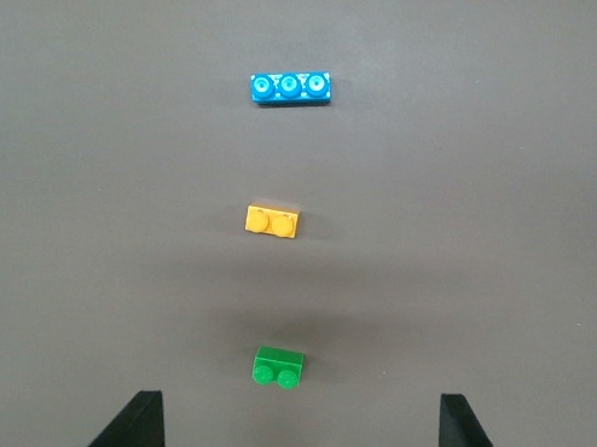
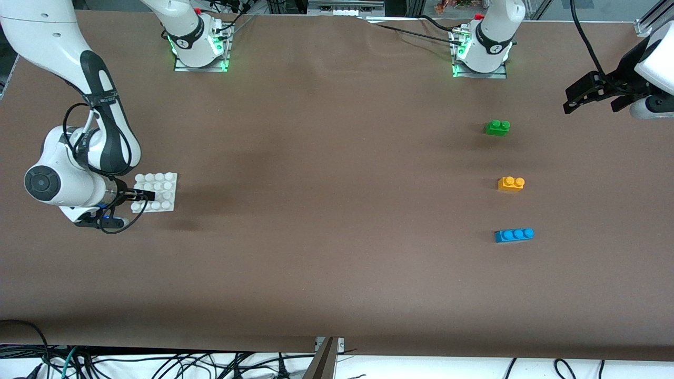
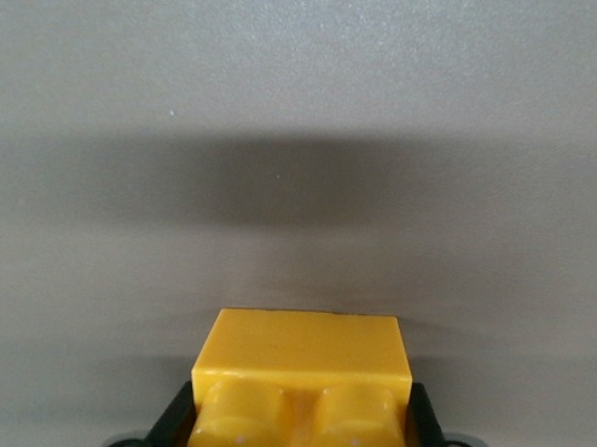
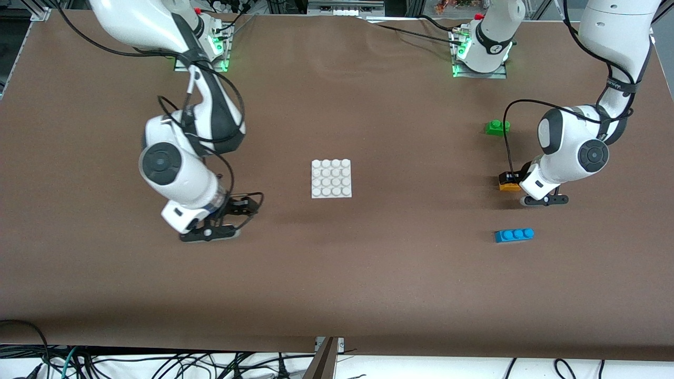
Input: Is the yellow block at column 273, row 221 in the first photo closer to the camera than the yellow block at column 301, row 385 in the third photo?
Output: No.
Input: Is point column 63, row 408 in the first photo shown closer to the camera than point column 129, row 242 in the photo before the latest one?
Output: No.
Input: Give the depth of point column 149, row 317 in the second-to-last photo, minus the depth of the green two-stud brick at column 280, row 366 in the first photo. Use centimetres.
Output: -45.0
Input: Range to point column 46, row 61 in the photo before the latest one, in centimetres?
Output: 14.4
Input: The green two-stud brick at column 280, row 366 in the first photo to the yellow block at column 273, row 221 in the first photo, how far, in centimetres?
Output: 19.3
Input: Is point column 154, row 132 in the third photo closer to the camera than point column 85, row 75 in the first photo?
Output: Yes.
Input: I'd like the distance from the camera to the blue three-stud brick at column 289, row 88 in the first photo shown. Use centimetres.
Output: 55.1
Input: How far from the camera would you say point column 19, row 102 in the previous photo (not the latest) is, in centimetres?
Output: 14.8
